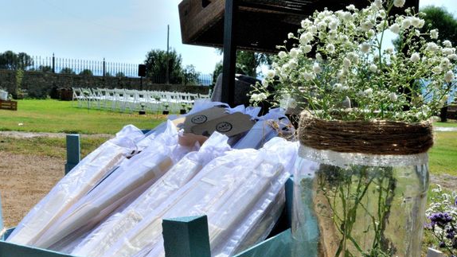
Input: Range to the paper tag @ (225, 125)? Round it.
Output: 1.37 meters.
